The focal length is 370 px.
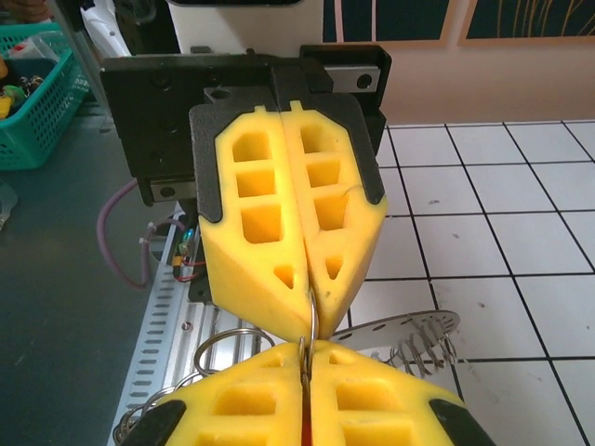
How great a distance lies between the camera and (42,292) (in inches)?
17.40

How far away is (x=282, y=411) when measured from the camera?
0.200 ft

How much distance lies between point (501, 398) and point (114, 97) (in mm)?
404

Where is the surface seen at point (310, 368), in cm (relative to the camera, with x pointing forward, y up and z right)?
(7.7, -3.0, 0.3)

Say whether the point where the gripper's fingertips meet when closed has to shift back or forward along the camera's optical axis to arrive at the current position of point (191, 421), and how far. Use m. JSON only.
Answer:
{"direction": "back", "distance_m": 0.034}

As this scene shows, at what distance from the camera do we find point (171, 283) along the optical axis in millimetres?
445

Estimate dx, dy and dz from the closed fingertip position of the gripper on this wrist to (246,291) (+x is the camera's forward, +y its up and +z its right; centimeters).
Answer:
(0.0, 1.8, -1.5)

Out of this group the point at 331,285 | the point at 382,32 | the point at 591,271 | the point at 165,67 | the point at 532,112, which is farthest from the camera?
the point at 532,112

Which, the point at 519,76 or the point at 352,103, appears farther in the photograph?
the point at 519,76

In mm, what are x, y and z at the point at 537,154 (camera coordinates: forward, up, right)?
(573, 114, 379)

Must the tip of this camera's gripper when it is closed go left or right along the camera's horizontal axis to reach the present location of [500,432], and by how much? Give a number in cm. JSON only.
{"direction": "right", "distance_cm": 18.4}

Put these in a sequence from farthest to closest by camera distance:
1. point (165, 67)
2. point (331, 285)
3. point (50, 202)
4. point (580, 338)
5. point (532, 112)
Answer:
point (532, 112) > point (50, 202) > point (580, 338) > point (165, 67) > point (331, 285)

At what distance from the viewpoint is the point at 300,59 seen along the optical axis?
0.423 feet

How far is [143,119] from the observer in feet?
0.40

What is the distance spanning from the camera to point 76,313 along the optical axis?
1.387ft

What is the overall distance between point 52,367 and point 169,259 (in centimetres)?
16.7

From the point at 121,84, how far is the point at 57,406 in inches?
14.95

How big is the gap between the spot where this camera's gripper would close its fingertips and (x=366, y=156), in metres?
0.06

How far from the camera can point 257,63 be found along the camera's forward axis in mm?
119

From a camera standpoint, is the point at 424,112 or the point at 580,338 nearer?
the point at 580,338

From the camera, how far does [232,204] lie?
9.3 cm

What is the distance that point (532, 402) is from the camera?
0.35 metres

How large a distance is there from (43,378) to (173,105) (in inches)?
15.47

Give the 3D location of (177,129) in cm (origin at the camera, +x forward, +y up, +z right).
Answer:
(12.7, 3.4, -4.2)

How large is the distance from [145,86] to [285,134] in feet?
0.15

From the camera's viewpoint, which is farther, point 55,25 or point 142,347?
point 55,25

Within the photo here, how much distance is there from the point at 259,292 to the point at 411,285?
37.6 centimetres
